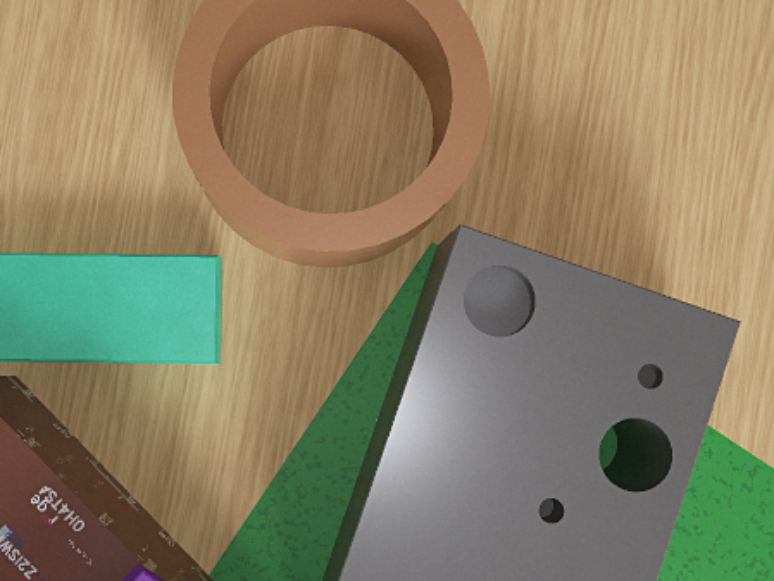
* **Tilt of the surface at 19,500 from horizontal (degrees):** 0
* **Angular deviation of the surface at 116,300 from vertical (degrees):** 90
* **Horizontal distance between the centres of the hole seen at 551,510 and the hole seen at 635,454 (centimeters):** 3
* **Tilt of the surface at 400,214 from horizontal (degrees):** 0
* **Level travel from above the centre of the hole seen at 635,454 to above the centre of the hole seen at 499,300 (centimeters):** 6
